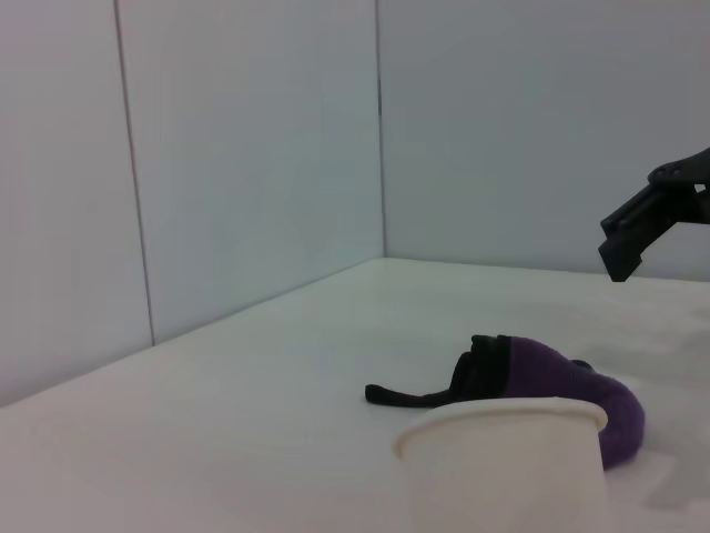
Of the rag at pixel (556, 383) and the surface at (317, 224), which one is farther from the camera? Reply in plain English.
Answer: The farther one is the surface at (317, 224).
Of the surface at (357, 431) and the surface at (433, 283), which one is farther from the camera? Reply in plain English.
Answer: The farther one is the surface at (433, 283).
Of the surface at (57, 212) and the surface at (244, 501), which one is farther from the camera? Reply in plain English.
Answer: The farther one is the surface at (57, 212).
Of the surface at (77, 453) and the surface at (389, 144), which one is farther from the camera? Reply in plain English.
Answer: The farther one is the surface at (389, 144).
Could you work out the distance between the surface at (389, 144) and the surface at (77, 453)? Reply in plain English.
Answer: ~56.6 cm
